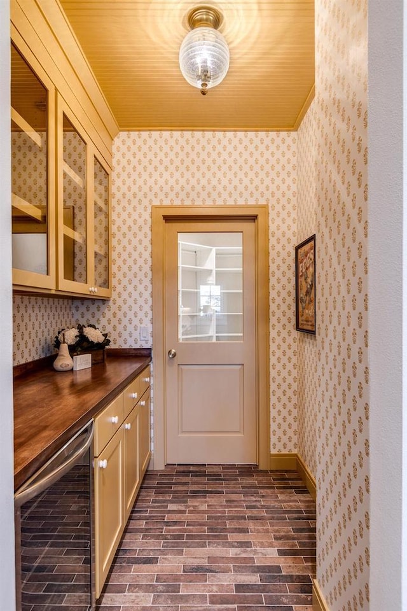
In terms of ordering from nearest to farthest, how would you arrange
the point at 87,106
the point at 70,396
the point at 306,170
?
the point at 70,396 < the point at 87,106 < the point at 306,170

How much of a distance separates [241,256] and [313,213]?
728 mm

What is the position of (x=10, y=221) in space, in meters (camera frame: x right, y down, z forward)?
(-0.42, -0.18, 0.71)

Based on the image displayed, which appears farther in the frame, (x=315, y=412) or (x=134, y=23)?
(x=315, y=412)

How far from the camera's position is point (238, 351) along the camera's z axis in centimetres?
279

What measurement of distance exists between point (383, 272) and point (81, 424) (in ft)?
3.56

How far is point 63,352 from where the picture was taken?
2133mm

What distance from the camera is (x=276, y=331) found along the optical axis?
8.89 ft

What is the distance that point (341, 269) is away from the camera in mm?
1192

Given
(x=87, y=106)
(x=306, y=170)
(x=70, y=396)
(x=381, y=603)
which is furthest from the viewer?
(x=306, y=170)

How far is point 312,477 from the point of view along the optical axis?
7.62 feet

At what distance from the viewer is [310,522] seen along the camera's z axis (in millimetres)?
2020

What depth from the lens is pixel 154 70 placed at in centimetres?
204

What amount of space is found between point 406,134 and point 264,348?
2244mm

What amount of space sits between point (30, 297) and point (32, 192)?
88 centimetres

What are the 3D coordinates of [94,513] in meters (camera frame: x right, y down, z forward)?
(-0.43, 0.82, 1.31)

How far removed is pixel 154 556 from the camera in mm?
1743

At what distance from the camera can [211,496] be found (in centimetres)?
230

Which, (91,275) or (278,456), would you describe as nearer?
(91,275)

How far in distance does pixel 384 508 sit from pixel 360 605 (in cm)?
72

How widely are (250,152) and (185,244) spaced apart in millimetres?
915

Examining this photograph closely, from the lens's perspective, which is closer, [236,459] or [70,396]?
[70,396]

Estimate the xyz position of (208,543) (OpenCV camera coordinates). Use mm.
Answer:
(26, 1319, 1838)
